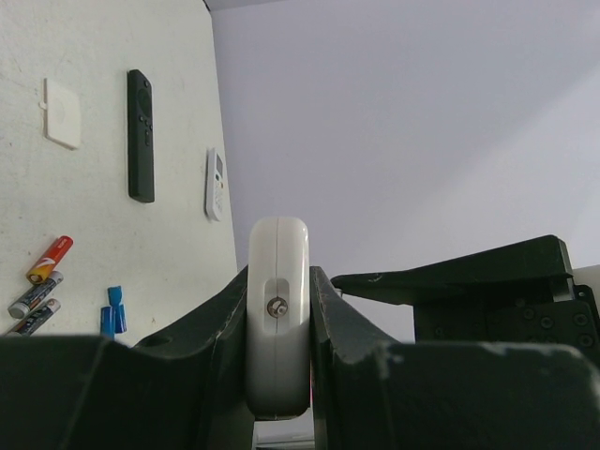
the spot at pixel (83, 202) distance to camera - 31 cm.
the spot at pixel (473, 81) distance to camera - 83 cm.
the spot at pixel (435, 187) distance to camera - 84 cm.
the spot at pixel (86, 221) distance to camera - 32 cm.
